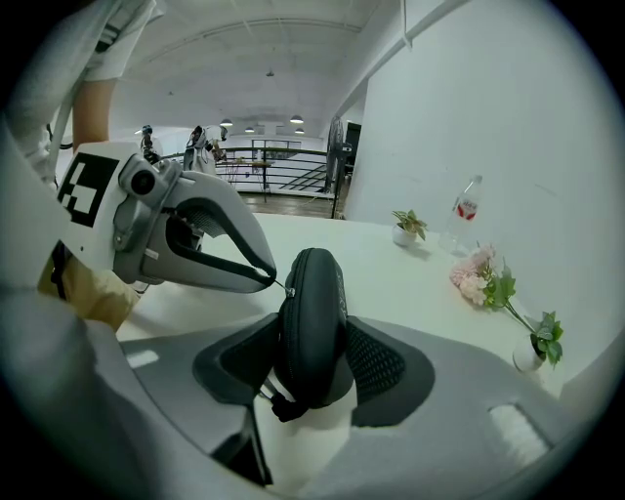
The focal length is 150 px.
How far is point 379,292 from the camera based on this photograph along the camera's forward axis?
205 millimetres

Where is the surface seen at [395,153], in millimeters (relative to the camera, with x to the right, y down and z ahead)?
(636, -708, 959)

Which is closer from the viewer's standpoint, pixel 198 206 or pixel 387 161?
pixel 198 206

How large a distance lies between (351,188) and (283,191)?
6.334ft

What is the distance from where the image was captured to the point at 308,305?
0.106 meters

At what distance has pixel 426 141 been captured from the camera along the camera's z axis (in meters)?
0.626

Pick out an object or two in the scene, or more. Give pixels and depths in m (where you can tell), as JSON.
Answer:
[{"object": "small potted plant", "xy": [409, 227], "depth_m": 0.292}, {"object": "clear bottle", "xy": [467, 220]}]

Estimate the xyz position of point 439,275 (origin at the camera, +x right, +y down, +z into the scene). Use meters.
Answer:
(0.260, 0.065, 0.245)

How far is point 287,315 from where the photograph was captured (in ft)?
0.341

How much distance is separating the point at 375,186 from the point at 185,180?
147.7cm

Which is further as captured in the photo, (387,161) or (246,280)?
(387,161)

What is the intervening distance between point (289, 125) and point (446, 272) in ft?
16.094

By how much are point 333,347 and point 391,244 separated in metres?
0.304

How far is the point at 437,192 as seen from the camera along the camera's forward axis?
602 millimetres

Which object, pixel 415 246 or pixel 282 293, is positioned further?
pixel 415 246

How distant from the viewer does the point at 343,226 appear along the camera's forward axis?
38.5 centimetres

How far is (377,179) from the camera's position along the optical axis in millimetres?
1250

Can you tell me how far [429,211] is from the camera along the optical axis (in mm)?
658
